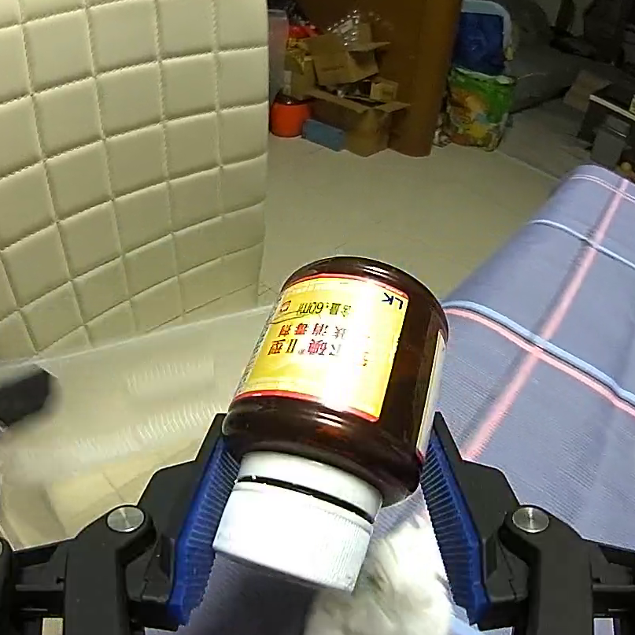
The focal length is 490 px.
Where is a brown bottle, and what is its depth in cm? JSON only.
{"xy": [330, 414], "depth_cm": 8.6}
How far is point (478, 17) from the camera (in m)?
2.22
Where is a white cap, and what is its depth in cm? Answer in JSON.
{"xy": [300, 535], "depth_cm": 7.9}
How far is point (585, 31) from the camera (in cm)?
442.6
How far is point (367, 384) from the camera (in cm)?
9.0
